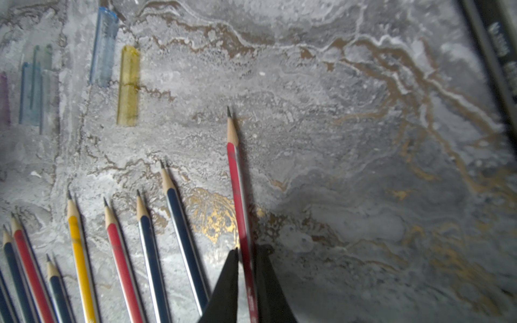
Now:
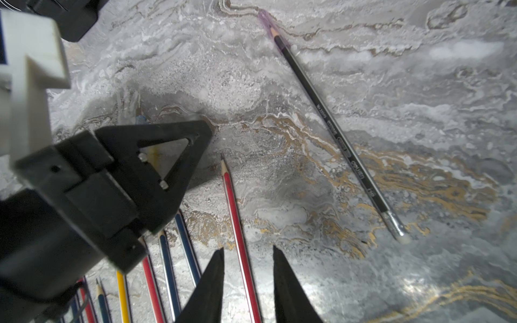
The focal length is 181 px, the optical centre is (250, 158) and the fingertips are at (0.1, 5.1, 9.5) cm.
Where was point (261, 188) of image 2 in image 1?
[324, 171]
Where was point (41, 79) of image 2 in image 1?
out of view
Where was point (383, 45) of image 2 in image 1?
out of view
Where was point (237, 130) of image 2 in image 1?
[289, 61]
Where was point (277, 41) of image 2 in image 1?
out of view
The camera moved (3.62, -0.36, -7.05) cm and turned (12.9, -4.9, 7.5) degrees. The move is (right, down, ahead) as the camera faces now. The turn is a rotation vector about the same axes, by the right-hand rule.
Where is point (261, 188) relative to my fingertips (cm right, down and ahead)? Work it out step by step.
Match in image 1: (324, 171)
Lens distortion: small
With the camera's turn undone = (324, 171) rotated by (-12.9, 4.9, -7.5) degrees = (350, 203)
Parallax in x = 350 − 261 = 89 px
Pixels from centre = 350 − 250 = 100 px
Depth = (focal length × move right − pixels from centre × move ahead) ÷ parallax = (181 × 3.62 − 100 × (-7.05)) ÷ 89 = (655.22 − (-705)) ÷ 89 = 1360.22 ÷ 89 = 15.3 cm
Right of the camera ≈ 1.0 cm
Down from the camera ≈ 2.4 cm
Offset = (right, down, depth) − fingertips = (1.0, 2.4, 15.3) − (0.1, 5.1, 9.5) = (0.9, -2.7, 5.8) cm
Would closing now pinch that exact spot? no
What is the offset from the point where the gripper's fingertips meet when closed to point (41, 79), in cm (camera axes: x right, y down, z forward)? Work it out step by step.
Match in image 1: out of view, so can't triangulate
Estimated depth ≈ 10.6 cm
Right of the camera ≈ -12.3 cm
Down from the camera ≈ -4.3 cm
Offset = (right, down, depth) − fingertips = (-12.3, -4.3, 10.6) − (0.1, 5.1, 9.5) = (-12.4, -9.4, 1.1) cm
Would closing now pinch that exact spot? no
